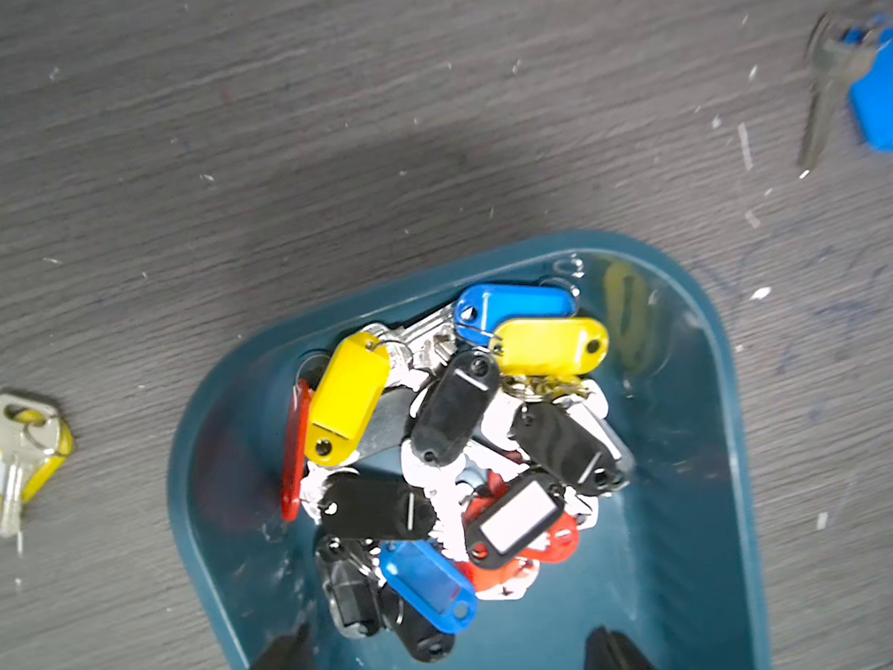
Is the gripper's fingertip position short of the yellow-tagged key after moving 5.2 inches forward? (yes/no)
No

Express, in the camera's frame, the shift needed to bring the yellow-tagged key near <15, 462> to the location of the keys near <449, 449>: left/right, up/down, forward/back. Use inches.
Right 6.4 inches / up 0.2 inches / forward 0.1 inches

